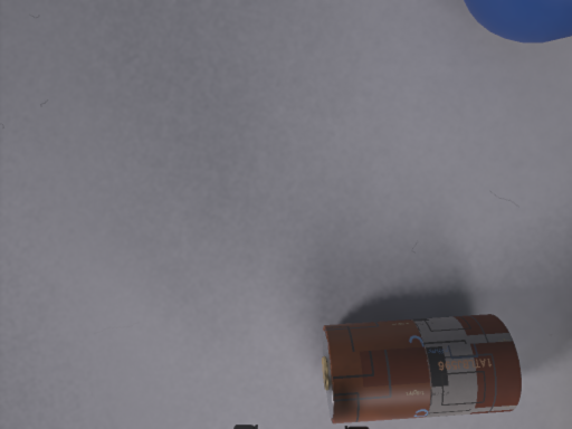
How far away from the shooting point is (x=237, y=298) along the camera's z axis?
0.596 feet

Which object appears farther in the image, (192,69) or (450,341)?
(192,69)

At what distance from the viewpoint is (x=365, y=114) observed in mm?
183

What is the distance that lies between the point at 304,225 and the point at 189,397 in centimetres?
8.0

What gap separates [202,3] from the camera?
7.17 inches

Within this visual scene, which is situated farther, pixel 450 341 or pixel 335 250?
pixel 335 250

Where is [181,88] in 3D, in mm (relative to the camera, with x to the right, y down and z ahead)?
(-41, -49, 182)

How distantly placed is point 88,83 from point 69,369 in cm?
11.1

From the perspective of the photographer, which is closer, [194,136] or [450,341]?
[450,341]

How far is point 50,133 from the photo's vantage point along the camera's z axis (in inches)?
7.13

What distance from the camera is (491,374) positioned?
5.89 inches

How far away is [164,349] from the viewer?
181 millimetres

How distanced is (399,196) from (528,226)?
2.06 inches

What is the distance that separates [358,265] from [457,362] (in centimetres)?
5.0

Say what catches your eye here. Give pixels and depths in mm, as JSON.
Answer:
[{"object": "battery", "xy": [420, 369], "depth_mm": 150}]

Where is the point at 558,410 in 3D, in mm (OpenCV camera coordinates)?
(106, 77, 183)

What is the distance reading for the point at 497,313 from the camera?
0.18m

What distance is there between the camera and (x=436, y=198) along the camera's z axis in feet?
0.60
